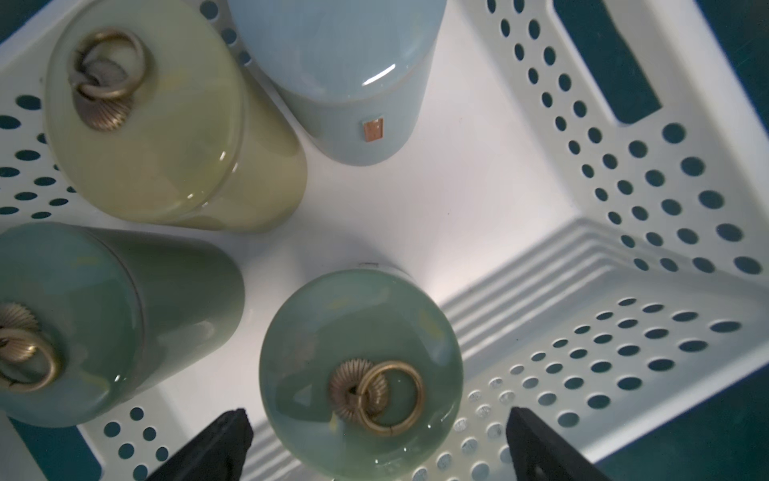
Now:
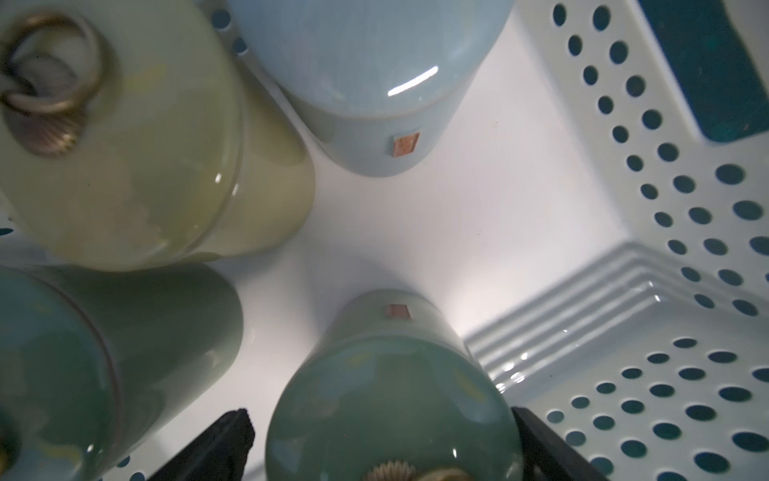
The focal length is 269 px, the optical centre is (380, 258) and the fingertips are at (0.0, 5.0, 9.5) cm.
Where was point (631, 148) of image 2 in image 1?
[569, 134]
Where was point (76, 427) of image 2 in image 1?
[107, 361]
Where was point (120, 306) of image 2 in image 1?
[145, 266]
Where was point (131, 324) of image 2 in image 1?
[153, 282]
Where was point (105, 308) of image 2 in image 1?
[135, 266]
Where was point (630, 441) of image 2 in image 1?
[572, 379]
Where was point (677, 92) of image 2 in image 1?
[593, 83]
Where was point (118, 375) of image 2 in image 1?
[145, 317]
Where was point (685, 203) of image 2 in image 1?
[613, 177]
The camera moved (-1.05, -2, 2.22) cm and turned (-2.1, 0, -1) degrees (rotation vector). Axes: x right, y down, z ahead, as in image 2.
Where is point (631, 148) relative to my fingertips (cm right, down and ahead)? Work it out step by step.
Same point in image 1: (569, 134)
Lens distortion: small
Corrected for the turn = (569, 134) rotated by (2.1, 0, 1) degrees = (575, 125)
Disparity in x = 575 − 631 = -56 px
Pixels from centre = 575 − 380 = 195 px
Depth = (focal length × move right − pixels from centre × move ahead) / disparity = (269 × (-1.05) − 195 × 2.22) / (-56) = (-282.45 − 432.9) / (-56) = -715.35 / (-56) = 12.8 cm
Right of the camera ≈ 11.9 cm
Down from the camera ≈ -4.9 cm
Offset = (right, down, depth) − fingertips = (11.9, -4.9, 12.8) − (0.0, 5.0, 9.5) = (11.9, -9.9, 3.3) cm
Between the fingers? no
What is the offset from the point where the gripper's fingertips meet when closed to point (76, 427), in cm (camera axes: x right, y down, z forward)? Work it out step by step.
Same point in image 1: (107, 361)
Lens distortion: small
Corrected for the turn = (107, 361) rotated by (2.1, 0, 1) degrees = (109, 345)
Disparity in y = 345 − 427 = -82 px
Pixels from centre = 345 − 258 = 87 px
Depth = (focal length × move down − pixels from centre × move ahead) / disparity = (269 × (-2) − 87 × 2.22) / (-82) = (-538 − 193.14) / (-82) = -731.14 / (-82) = 8.9 cm
Right of the camera ≈ -10.1 cm
Down from the camera ≈ 5.2 cm
Offset = (right, down, depth) − fingertips = (-10.1, 5.2, 8.9) − (0.0, 5.0, 9.5) = (-10.1, 0.2, -0.6) cm
Between the fingers? no
